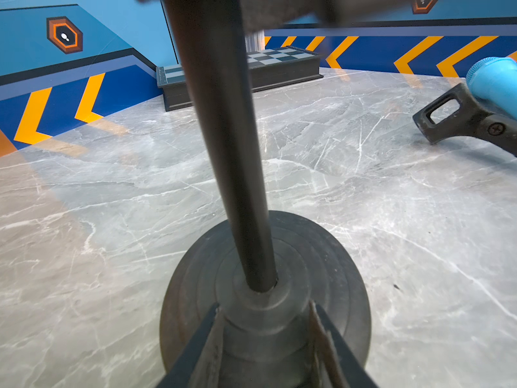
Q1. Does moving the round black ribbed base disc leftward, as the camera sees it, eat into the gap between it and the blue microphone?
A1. No.

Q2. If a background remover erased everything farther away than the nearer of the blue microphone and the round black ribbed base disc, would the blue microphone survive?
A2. No.

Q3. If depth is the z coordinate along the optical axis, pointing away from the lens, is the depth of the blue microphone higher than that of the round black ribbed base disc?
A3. Yes.

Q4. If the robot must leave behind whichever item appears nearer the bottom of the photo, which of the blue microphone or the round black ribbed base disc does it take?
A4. The blue microphone.

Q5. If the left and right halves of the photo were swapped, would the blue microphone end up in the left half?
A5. Yes.

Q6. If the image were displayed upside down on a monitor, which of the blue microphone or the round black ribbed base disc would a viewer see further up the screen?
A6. The round black ribbed base disc.

